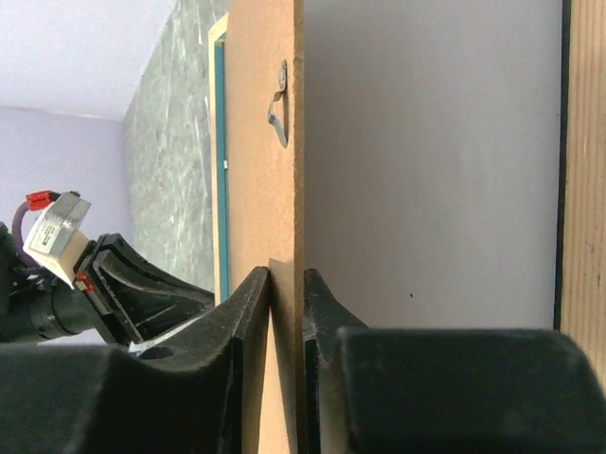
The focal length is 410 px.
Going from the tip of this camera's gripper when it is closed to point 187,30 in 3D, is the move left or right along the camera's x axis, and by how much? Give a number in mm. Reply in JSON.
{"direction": "left", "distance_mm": 137}

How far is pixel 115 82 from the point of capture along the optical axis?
2.430 feet

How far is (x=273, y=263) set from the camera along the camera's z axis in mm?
137

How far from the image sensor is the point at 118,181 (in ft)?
2.94

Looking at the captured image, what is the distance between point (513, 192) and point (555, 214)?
0.061 ft

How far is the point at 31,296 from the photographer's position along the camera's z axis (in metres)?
0.37

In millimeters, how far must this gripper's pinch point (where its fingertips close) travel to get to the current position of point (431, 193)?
94

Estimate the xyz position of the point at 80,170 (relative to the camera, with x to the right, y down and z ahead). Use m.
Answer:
(-0.467, -0.119, 0.859)

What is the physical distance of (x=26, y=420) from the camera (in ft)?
0.10

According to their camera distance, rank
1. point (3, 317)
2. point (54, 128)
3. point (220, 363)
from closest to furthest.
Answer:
point (220, 363) → point (3, 317) → point (54, 128)

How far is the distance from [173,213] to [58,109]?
44.7cm

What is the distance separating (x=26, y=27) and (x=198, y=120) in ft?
1.00

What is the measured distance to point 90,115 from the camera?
0.88 m

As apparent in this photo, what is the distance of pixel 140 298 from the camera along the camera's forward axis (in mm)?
376

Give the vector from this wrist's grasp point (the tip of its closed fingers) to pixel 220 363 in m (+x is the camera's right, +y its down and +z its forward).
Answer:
(-0.008, 0.004, -0.084)

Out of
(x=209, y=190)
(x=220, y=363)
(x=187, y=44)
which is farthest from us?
(x=187, y=44)

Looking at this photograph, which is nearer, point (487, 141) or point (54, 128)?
point (487, 141)

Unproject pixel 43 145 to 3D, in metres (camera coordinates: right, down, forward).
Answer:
(-0.529, -0.167, 0.828)

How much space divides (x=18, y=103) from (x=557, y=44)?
3.001 feet

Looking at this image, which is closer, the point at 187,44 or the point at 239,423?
the point at 239,423

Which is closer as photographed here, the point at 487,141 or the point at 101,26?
the point at 487,141

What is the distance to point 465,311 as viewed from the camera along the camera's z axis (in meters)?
0.19

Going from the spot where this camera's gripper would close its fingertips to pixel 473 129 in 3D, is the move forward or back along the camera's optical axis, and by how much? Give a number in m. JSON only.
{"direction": "forward", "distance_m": 0.032}

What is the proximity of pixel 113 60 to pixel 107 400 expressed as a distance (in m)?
0.75

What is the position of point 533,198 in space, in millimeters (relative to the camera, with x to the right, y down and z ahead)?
(91, -11, 161)

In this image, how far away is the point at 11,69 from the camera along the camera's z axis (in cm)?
65.9

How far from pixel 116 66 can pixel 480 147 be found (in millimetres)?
682
